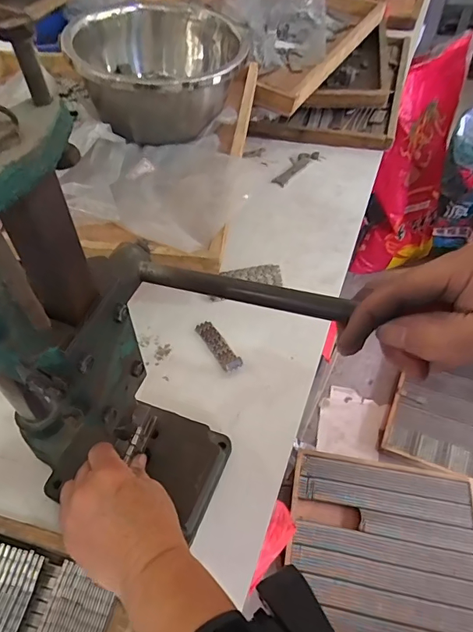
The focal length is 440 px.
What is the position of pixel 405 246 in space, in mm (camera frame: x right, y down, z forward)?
(566, -217, 1611)

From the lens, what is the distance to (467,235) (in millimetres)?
1423

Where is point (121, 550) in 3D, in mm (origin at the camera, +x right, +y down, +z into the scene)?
(-76, 154, 264)

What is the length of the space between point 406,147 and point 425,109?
138 millimetres

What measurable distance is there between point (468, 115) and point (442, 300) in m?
1.22

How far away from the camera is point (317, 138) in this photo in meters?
0.79

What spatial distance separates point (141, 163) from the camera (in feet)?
1.74

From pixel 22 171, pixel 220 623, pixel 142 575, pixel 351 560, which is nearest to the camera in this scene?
pixel 22 171

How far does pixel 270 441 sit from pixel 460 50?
1452 mm

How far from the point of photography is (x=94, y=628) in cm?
26.5

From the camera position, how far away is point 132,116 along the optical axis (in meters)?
0.54

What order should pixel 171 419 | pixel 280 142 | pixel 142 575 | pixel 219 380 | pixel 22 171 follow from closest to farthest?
pixel 22 171, pixel 142 575, pixel 171 419, pixel 219 380, pixel 280 142

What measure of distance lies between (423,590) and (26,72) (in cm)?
105.9

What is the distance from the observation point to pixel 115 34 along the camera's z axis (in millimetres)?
590

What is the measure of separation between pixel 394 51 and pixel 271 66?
381 mm

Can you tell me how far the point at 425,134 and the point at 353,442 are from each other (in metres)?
0.97

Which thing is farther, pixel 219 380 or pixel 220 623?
pixel 219 380

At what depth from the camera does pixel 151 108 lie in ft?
1.72

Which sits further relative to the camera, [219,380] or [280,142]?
[280,142]

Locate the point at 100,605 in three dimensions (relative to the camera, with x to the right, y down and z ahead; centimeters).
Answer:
(-9.6, 20.2, 27.4)

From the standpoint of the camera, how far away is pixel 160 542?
0.27m

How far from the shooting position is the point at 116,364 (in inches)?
10.43

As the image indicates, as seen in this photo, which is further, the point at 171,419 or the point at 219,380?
the point at 219,380
